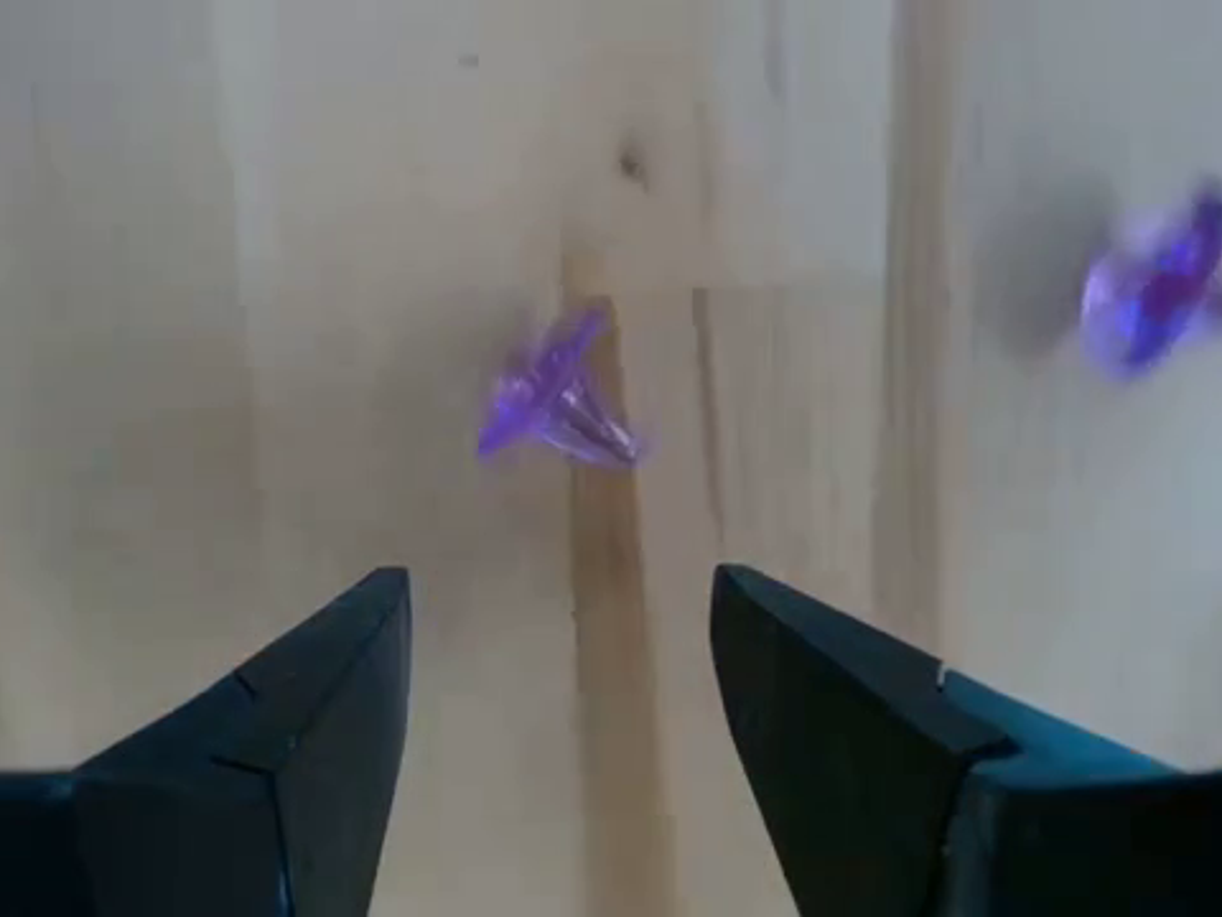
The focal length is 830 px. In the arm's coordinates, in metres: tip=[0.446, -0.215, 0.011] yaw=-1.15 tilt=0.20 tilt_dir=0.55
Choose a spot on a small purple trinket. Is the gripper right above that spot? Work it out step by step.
Small purple trinket: at (1167, 296)
Spot straight below the gripper: (569, 570)
Offset right in the image ≈ 0.080 m
Offset up in the image ≈ 0.040 m
Image right, in the arm's axes = (cos(yaw), sin(yaw)) = (cos(-1.15), sin(-1.15)) = (0.408, -0.913)
Image up, in the arm's axes = (-sin(yaw), cos(yaw)) = (0.913, 0.408)
Move = offset right * image right + offset up * image up = 0.080 * (0.408, -0.913) + 0.040 * (0.913, 0.408) = (0.069, -0.057) m
Goal = tip + move = (0.446, -0.215) + (0.069, -0.057) = (0.515, -0.272) m
Distance to move = sqrt(0.069^2 + (-0.057)^2) = 0.089 m
Lined up (within 0.02 m)? 0.089 >= 0.02, so no
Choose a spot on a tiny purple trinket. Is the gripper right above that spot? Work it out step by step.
Tiny purple trinket: at (543, 403)
Spot straight below the gripper: (569, 570)
Offset right in the image ≈ -0.003 m
Offset up in the image ≈ 0.024 m
Image right, in the arm's axes = (cos(yaw), sin(yaw)) = (cos(-1.15), sin(-1.15)) = (0.408, -0.913)
Image up, in the arm's axes = (-sin(yaw), cos(yaw)) = (0.913, 0.408)
Move = offset right * image right + offset up * image up = -0.003 * (0.408, -0.913) + 0.024 * (0.913, 0.408) = (0.021, 0.013) m
Goal = tip + move = (0.446, -0.215) + (0.021, 0.013) = (0.467, -0.202) m
Distance to move = sqrt(0.021^2 + 0.013^2) = 0.025 m
Lined up (within 0.02 m)? 0.025 >= 0.02, so no
